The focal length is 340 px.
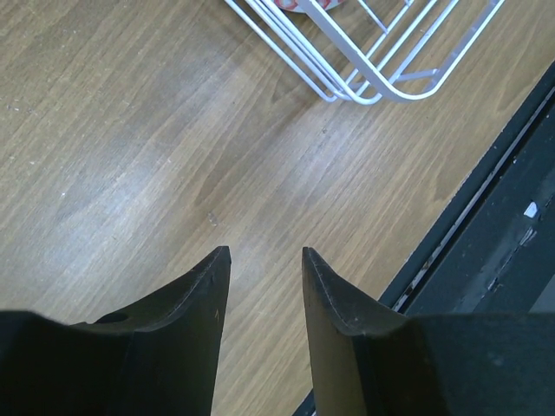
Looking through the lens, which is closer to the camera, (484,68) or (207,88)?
(207,88)

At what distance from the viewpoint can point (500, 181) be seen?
13.12 inches

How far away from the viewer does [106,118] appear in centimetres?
23.6

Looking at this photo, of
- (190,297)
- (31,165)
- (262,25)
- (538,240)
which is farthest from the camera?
(538,240)

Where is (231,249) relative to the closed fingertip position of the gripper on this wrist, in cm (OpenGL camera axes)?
(-3.2, -1.0, -11.9)

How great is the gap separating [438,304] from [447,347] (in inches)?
13.23

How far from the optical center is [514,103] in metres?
0.33

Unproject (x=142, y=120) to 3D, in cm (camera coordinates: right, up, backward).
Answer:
(-9.8, 6.6, -24.3)

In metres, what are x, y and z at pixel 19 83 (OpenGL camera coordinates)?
(-0.171, 0.085, -0.221)

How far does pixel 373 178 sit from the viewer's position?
0.29 metres

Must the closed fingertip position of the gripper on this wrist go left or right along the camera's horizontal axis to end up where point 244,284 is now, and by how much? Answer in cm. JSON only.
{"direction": "left", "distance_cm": 2.2}

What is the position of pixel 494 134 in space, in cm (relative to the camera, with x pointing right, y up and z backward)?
(20.7, 7.5, -32.4)

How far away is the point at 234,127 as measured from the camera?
260mm

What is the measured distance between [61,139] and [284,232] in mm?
175

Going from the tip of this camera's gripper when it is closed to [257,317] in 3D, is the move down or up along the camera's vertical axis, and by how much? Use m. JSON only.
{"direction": "down", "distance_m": 0.068}

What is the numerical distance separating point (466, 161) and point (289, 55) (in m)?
0.19

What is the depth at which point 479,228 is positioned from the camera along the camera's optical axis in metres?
0.33

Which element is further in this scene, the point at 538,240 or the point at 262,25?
the point at 538,240

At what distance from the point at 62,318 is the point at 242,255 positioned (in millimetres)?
137

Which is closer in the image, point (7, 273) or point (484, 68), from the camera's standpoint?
point (7, 273)

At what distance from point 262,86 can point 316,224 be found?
11.8 cm

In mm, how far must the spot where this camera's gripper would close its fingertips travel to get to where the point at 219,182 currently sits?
126

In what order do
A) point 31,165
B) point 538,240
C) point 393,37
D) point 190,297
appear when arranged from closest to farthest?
point 190,297, point 31,165, point 393,37, point 538,240

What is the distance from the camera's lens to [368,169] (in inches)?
11.52

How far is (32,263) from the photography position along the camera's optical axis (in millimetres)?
233

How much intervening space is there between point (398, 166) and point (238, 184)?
0.14 m

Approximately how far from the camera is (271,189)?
0.27 m
